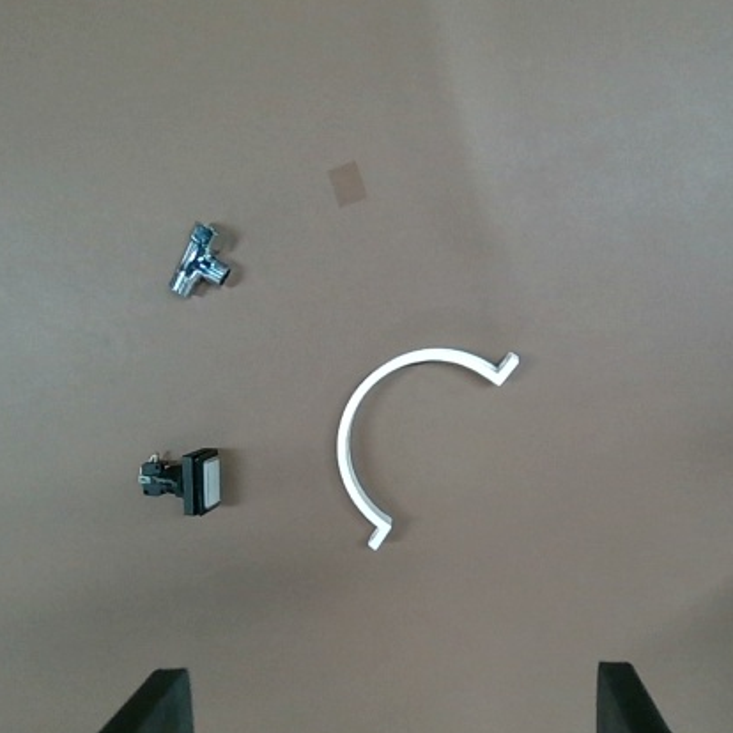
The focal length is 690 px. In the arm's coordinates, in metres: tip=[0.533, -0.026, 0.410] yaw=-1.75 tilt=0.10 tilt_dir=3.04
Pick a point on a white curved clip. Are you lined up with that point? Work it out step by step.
White curved clip: at (432, 354)
Going straight down, the gripper lands at: (425, 403)
Error right in the picture ≈ 0.007 m
Error up in the picture ≈ 0.041 m
Picture right, in the arm's axes = (cos(yaw), sin(yaw)) = (cos(-1.75), sin(-1.75)) = (-0.178, -0.984)
Picture up, in the arm's axes = (-sin(yaw), cos(yaw)) = (0.984, -0.178)
Move = error right · picture right + error up · picture up = 0.007 · (-0.178, -0.984) + 0.041 · (0.984, -0.178) = (0.039, -0.014) m
Target = tip + move = (0.533, -0.026) + (0.039, -0.014) = (0.572, -0.040) m
Distance to move = √(0.039² + (-0.014)²) = 0.041 m
Lined up (within 0.02 m)? 0.041 ≥ 0.02, so no
